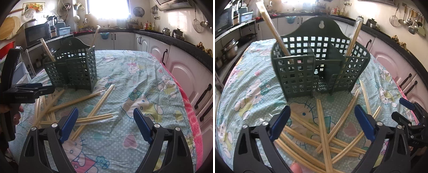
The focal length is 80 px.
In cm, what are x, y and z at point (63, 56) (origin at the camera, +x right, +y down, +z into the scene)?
(-14.6, -10.5, 24.0)

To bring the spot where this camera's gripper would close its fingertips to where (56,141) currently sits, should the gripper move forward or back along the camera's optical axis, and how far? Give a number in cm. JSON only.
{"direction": "back", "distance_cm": 8.1}

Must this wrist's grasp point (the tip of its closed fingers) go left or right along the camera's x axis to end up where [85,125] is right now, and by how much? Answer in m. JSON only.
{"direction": "left", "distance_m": 0.045}

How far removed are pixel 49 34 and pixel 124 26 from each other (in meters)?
1.660

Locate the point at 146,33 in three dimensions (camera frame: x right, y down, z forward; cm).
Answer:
(43.5, -56.9, 64.4)

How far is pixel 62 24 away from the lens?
1.151 m

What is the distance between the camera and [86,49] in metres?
0.236

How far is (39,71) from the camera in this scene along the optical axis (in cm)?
80.7

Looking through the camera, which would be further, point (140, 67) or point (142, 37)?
point (142, 37)

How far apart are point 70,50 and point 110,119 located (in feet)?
0.821

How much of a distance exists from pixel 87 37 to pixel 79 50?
1.526 m

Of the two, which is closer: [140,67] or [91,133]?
[91,133]

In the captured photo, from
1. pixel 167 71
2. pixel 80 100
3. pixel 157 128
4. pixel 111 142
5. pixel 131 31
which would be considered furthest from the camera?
pixel 131 31

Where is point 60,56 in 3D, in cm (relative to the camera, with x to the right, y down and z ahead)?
(-17.4, -12.0, 26.3)

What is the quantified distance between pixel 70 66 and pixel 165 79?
33.7 centimetres

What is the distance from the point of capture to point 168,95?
201mm

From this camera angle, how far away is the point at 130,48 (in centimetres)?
147.8

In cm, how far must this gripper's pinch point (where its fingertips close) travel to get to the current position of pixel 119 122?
5.8

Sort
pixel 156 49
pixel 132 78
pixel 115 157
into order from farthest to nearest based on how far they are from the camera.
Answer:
pixel 156 49 → pixel 132 78 → pixel 115 157

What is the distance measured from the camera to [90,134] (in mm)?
145

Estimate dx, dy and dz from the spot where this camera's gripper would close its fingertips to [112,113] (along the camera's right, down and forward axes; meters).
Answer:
(0.014, 0.023, 0.054)

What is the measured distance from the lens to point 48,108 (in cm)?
18.7

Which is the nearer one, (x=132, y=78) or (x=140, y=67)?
(x=132, y=78)

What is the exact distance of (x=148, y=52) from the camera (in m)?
0.763

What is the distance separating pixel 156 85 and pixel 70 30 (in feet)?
7.036

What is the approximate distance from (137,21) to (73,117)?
7.292ft

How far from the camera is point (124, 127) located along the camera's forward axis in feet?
0.495
